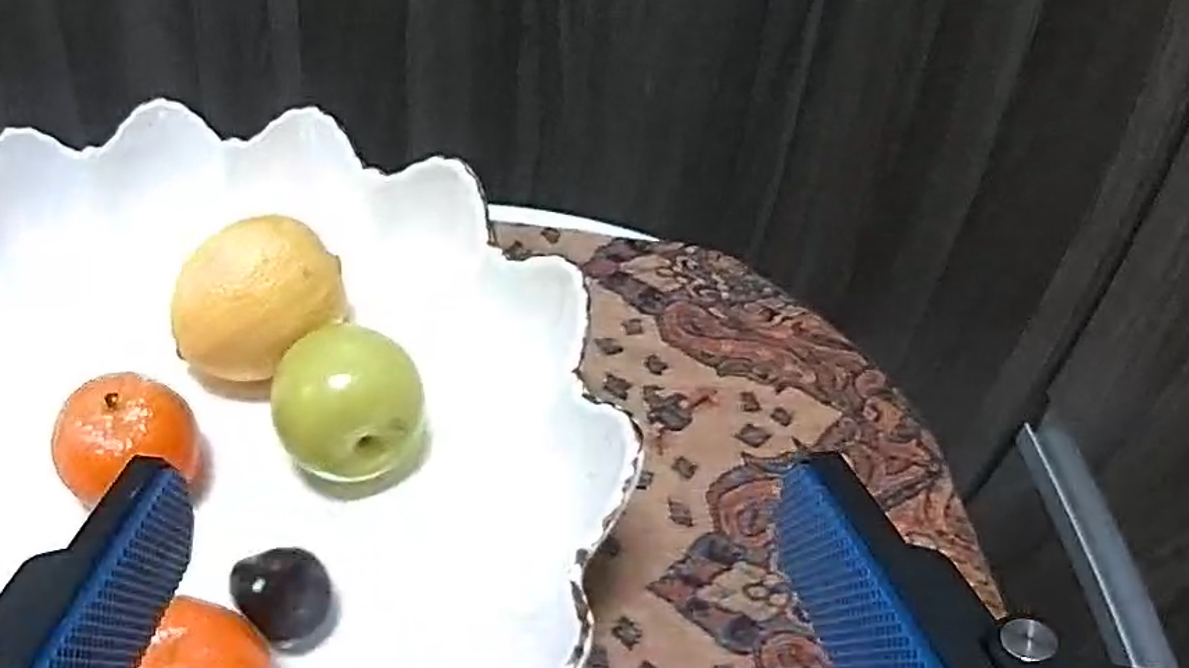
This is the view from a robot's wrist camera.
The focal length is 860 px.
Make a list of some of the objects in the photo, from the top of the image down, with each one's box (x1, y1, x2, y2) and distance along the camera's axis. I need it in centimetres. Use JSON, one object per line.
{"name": "yellow fruit", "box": [171, 215, 347, 383], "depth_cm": 26.5}
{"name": "green apple", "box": [271, 323, 425, 482], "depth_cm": 24.4}
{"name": "small black fruit", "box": [230, 547, 334, 651], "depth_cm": 21.1}

